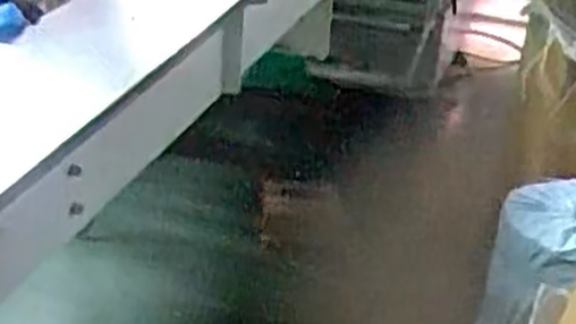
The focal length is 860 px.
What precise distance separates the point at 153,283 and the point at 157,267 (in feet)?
0.170

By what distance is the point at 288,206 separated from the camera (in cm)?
219.1

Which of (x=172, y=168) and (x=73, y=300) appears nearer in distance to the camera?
(x=73, y=300)

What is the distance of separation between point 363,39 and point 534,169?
1.933 feet

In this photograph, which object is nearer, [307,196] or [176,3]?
[176,3]

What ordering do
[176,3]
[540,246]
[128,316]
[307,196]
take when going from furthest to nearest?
[307,196], [128,316], [540,246], [176,3]

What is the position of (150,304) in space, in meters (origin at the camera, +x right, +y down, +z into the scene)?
(-0.317, 0.328, 1.972)

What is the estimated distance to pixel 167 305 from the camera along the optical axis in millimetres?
1986

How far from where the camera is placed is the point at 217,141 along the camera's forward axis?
216.3cm

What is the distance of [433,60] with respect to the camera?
2.472 meters

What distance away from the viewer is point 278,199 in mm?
2193

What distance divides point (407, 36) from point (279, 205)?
60.0cm

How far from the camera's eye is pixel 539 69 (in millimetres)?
2066

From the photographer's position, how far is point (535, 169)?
2200 mm

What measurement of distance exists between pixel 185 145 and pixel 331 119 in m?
0.398

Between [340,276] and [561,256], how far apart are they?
570 millimetres

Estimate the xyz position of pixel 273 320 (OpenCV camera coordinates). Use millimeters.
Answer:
(-33, 371, 2019)

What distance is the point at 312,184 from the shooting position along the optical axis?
7.169ft

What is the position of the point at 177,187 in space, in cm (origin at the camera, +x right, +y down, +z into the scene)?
(-27.9, 6.4, 216.8)

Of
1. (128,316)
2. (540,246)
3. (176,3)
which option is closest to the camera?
(176,3)

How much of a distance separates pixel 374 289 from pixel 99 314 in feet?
2.129

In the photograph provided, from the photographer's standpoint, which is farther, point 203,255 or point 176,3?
point 203,255

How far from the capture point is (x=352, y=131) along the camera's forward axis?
2.075 metres
